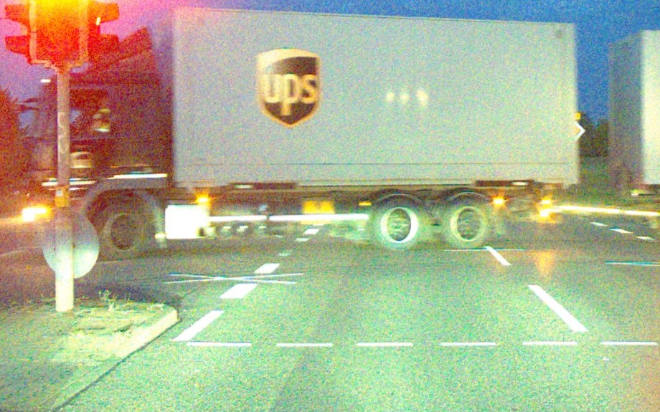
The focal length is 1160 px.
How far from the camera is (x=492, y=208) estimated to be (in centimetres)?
2094

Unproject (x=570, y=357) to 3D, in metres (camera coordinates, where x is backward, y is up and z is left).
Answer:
(-9.07, -1.14, -1.89)

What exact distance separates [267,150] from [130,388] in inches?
467

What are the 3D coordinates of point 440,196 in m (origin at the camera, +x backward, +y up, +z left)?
(-20.89, 0.16, -2.00)

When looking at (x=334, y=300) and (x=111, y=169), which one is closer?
(x=334, y=300)

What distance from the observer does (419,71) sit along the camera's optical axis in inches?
802

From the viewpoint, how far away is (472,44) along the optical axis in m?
20.7

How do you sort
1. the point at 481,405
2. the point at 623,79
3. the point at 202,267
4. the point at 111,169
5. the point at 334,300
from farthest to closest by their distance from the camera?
the point at 623,79
the point at 111,169
the point at 202,267
the point at 334,300
the point at 481,405

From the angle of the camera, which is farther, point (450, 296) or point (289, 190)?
point (289, 190)

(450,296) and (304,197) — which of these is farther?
(304,197)

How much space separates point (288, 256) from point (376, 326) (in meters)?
8.34

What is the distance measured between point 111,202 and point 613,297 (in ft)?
30.8

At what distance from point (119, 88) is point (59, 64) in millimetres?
8628

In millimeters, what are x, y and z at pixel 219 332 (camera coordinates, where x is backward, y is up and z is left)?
(-10512, -1081, 979)

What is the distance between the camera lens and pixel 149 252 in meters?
19.4

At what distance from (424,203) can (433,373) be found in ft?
39.7

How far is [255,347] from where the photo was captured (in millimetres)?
9763

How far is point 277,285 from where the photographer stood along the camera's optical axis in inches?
576

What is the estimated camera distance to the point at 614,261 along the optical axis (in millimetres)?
18241

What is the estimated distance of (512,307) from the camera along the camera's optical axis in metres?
12.2

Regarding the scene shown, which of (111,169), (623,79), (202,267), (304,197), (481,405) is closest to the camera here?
(481,405)

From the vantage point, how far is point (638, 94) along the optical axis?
74.6 feet

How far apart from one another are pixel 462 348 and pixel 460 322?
1753 mm
